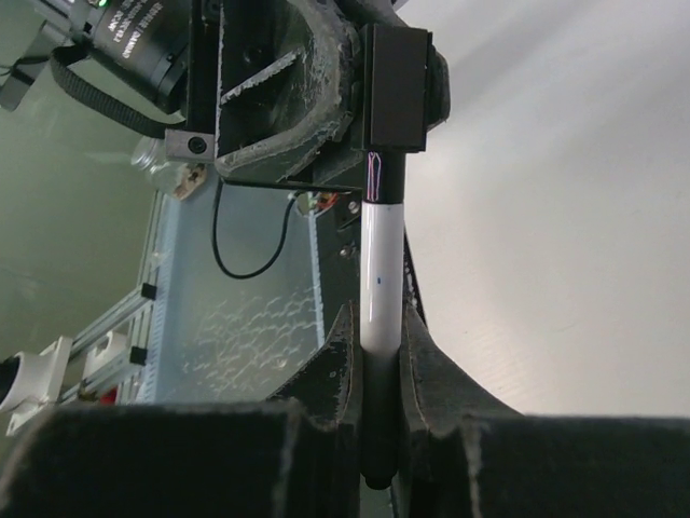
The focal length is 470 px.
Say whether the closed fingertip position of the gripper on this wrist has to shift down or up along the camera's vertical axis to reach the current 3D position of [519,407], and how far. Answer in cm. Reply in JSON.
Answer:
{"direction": "down", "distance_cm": 9.5}

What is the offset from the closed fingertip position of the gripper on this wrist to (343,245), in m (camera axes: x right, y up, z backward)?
(-0.013, 0.033, -0.397)

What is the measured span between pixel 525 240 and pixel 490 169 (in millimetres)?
93

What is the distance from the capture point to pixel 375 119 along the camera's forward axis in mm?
91

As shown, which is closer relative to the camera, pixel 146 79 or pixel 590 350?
pixel 146 79

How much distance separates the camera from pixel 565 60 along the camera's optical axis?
0.434m

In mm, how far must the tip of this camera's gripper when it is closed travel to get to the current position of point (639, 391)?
239

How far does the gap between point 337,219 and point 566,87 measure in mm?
287

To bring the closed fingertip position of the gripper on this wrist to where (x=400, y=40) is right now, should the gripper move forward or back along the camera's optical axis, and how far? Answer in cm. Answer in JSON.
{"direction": "back", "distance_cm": 6.0}

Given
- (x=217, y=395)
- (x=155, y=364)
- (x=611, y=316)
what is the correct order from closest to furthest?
(x=611, y=316) < (x=217, y=395) < (x=155, y=364)

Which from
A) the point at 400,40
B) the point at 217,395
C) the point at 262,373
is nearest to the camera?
the point at 400,40

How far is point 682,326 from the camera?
0.932 ft

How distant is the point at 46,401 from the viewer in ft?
2.888

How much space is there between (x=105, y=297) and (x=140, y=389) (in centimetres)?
124.8

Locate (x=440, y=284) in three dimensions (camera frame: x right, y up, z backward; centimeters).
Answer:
(9.1, -2.4, -43.4)

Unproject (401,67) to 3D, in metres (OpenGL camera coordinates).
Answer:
(0.011, 0.037, -0.090)

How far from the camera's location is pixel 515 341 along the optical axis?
0.361 m

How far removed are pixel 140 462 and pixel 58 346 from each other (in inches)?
42.25

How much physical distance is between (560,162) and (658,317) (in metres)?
0.162

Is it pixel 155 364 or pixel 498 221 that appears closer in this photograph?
pixel 498 221

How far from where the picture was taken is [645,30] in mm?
386

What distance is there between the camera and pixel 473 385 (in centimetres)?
8.2

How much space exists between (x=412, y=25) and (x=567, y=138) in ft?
1.128

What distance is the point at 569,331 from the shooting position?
334 millimetres

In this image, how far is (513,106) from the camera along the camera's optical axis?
1.504ft

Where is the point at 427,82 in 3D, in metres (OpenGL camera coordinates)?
(0.016, 0.035, -0.091)

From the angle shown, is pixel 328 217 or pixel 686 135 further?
pixel 328 217
